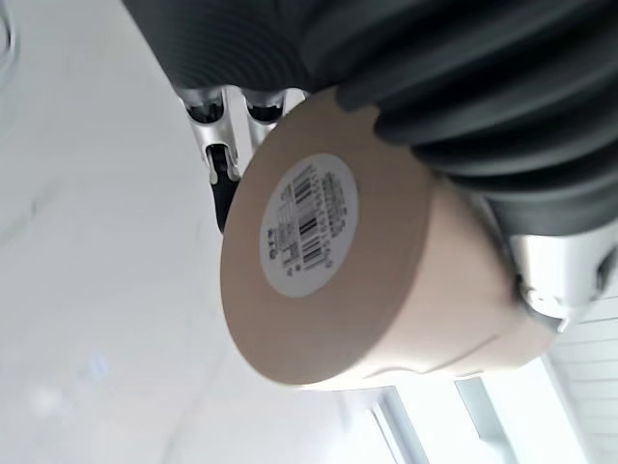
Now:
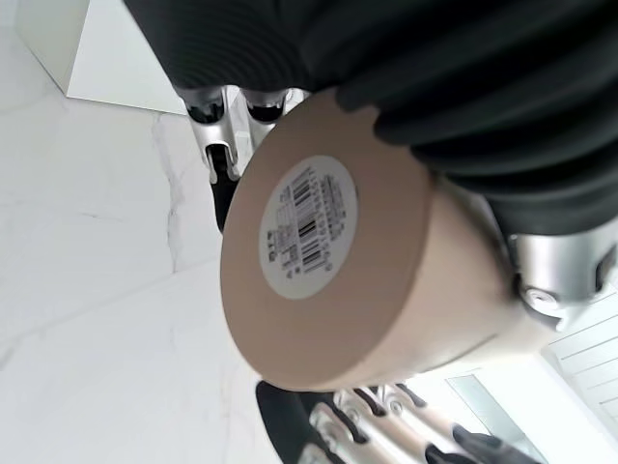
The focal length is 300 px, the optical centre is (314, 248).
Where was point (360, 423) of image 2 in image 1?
hidden
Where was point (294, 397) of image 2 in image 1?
hidden
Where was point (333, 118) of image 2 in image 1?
on the gripper
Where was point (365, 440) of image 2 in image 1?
hidden
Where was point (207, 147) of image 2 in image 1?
on the gripper
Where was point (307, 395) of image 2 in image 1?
hidden
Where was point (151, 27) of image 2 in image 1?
on the gripper
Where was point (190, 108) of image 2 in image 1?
on the gripper
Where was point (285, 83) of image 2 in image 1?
on the gripper
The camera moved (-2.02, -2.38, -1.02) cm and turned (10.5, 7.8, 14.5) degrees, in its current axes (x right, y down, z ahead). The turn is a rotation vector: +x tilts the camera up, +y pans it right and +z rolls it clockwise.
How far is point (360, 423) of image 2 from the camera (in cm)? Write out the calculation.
Same point in image 1: hidden, so can't triangulate
Estimated depth ≈ 11.4 cm
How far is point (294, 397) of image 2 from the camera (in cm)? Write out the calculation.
Same point in image 1: hidden, so can't triangulate
Estimated depth ≈ 11.9 cm
